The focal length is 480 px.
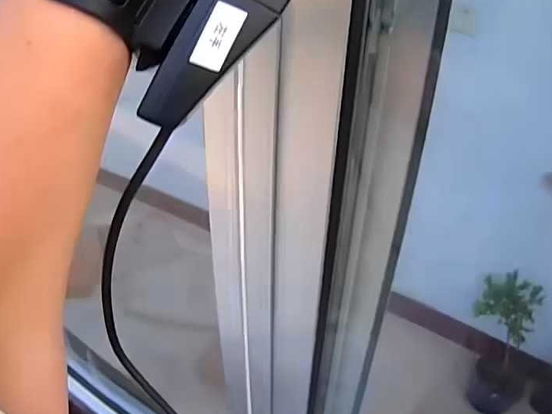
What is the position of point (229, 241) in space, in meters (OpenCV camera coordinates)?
(-0.033, 0.024, 0.340)

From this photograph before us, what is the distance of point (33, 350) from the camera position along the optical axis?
149 millimetres

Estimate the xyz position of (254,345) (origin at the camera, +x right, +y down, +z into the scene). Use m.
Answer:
(-0.019, 0.114, 0.391)

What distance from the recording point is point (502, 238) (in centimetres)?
175.5

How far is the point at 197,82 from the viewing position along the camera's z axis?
0.564 feet

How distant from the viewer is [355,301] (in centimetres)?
34.7

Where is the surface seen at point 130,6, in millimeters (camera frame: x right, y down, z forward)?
(-48, -68, 146)

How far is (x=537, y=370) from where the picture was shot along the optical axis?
1.479 meters

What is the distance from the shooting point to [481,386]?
1499mm

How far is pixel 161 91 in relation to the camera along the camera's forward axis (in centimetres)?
16.9

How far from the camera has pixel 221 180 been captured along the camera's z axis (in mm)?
314

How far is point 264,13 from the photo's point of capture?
169mm
